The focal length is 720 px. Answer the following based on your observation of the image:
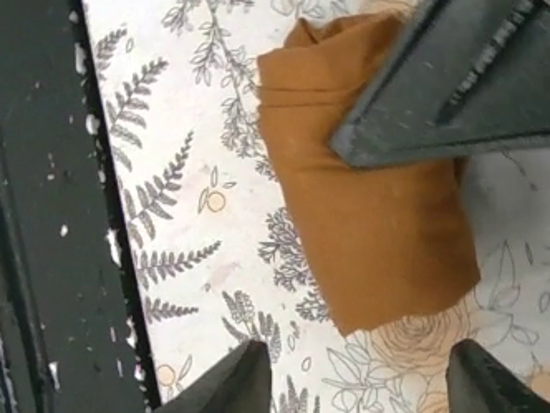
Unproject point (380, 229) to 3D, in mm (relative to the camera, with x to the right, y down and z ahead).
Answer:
(34, 8, 229)

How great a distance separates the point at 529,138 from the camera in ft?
0.654

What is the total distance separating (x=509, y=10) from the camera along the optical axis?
0.630 feet

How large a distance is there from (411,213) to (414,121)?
3.0 cm

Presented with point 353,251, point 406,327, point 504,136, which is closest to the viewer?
point 504,136

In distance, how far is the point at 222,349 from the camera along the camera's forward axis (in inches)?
11.22

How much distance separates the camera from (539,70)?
0.194 m

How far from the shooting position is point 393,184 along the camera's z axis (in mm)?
228

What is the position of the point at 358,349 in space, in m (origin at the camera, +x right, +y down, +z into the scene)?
(0.033, 0.055, 0.272)

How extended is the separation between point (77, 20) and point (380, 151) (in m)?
0.140

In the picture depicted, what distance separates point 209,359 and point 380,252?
93 mm

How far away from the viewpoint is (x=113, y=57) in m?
0.290

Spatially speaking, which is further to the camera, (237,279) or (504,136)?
(237,279)

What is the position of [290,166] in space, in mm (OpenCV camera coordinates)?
(6, -13, 241)

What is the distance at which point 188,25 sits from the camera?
28.2 centimetres

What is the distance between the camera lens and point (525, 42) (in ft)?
0.633

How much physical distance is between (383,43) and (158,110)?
3.94 inches

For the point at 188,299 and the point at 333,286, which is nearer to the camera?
the point at 333,286

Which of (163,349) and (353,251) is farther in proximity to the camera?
(163,349)

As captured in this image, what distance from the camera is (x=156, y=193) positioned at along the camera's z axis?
28.9 cm

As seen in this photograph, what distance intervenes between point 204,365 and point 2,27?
0.154 m

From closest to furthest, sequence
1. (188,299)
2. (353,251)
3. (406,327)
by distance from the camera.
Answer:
(353,251) → (406,327) → (188,299)

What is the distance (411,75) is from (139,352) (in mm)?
159
